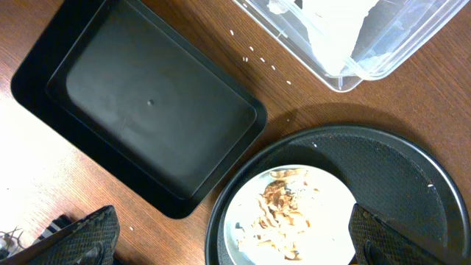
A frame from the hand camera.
how far to the flat black tray at column 147, row 110 from the fingertips
Answer in centimeters.
Answer:
approx 26.9 cm
